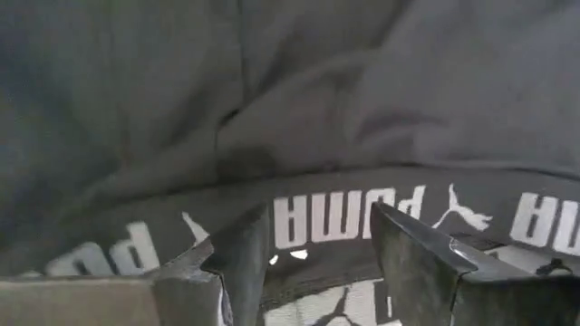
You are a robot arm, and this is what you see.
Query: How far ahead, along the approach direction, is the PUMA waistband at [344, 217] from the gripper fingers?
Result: 3.0 cm or so.
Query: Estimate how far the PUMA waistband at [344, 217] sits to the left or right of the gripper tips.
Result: Best guess: 1.5 cm to the right.
